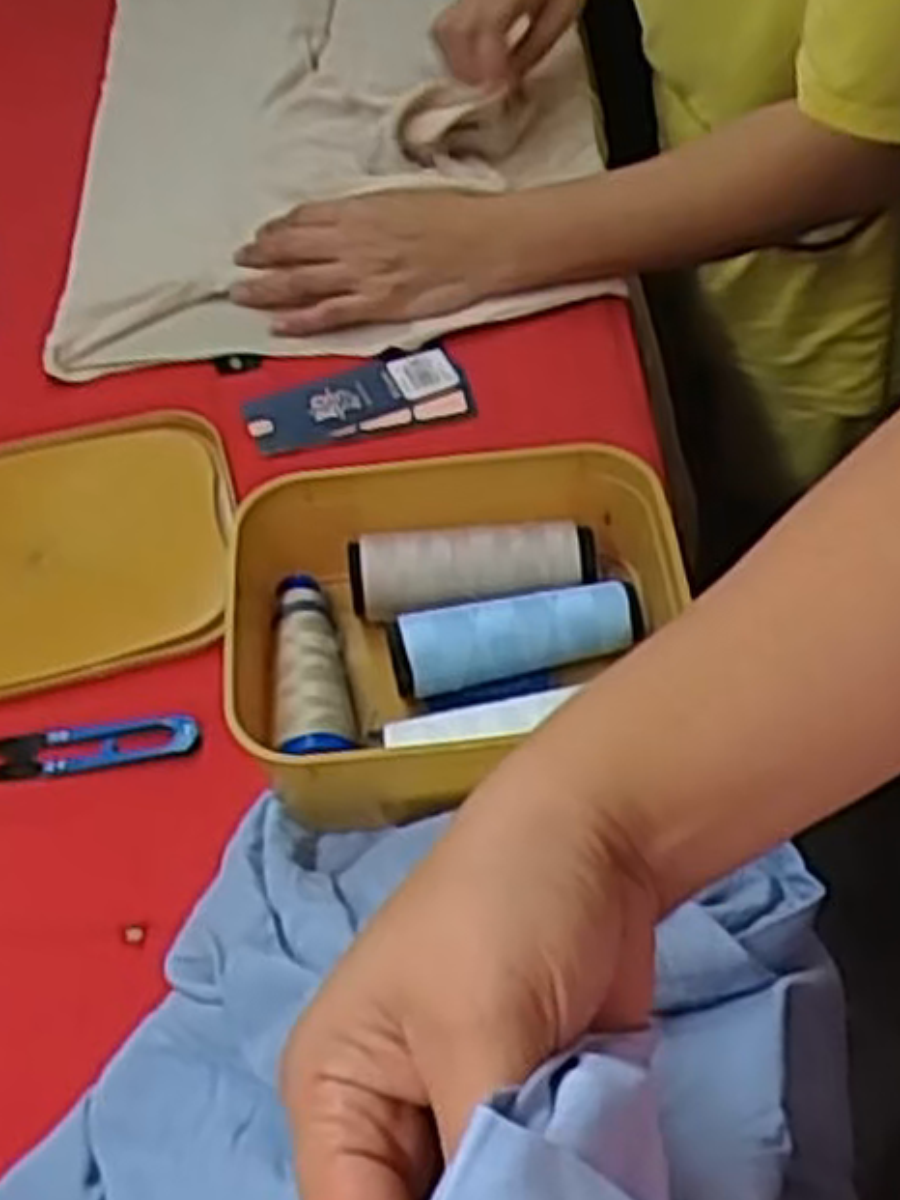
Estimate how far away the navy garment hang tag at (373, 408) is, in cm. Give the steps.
Opposite edges: (246, 429), (466, 377)
True size: about 12.3 cm
Size in pixels = sqrt((466 - 246)^2 + (429 - 377)^2) = 226 px
Focal length: about 1420 px
Depth = focal length * true size / size in pixels = 1420 * 12.3 / 226 = 77.3 cm
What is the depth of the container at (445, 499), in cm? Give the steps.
Opposite edges: (229, 599), (691, 599)
True size: about 20.6 cm
Size in pixels = 691 - 229 = 462 px
Depth = focal length * true size / size in pixels = 1420 * 20.6 / 462 = 63.3 cm
